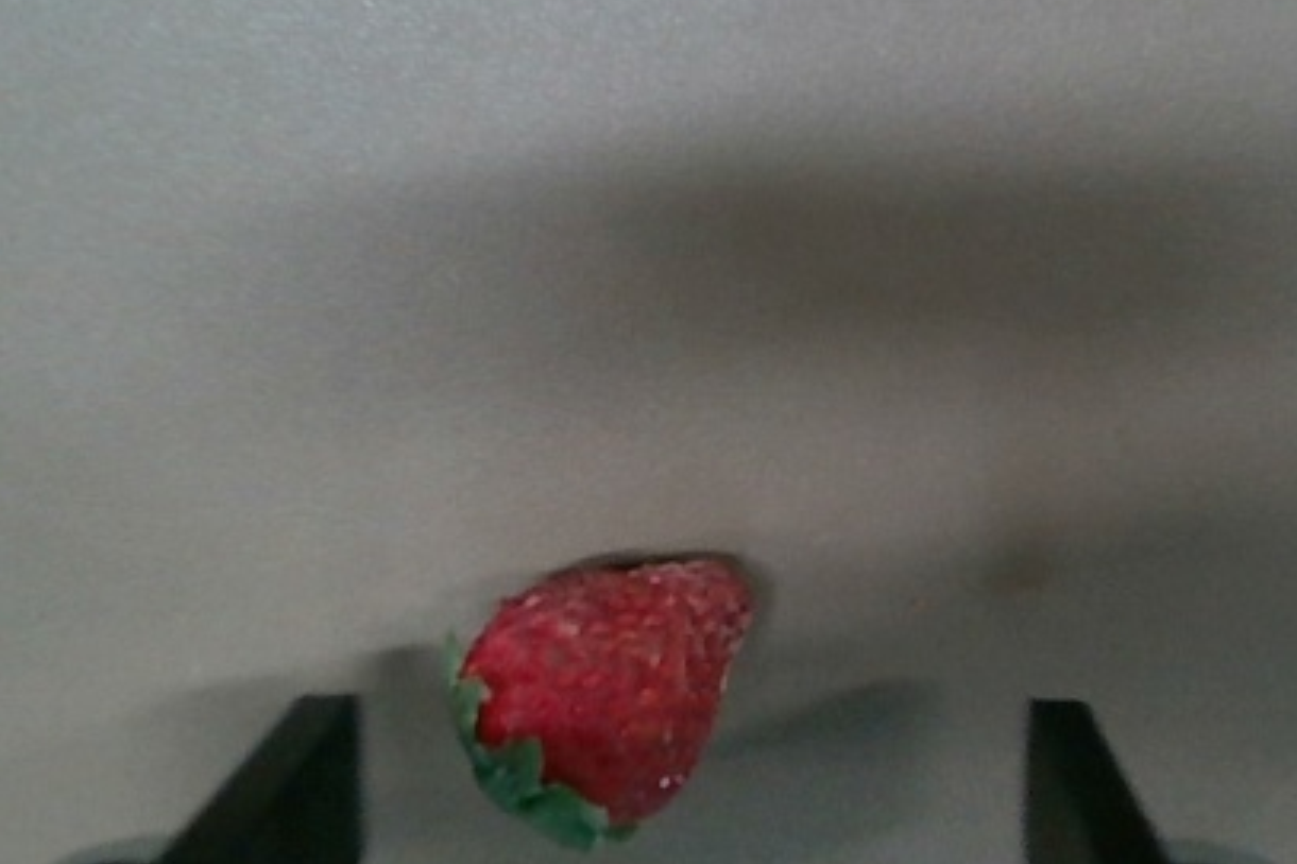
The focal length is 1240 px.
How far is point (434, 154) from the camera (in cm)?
14.6
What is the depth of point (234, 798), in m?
0.125
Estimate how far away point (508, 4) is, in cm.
14.3
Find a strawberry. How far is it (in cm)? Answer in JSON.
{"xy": [587, 687], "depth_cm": 13.3}
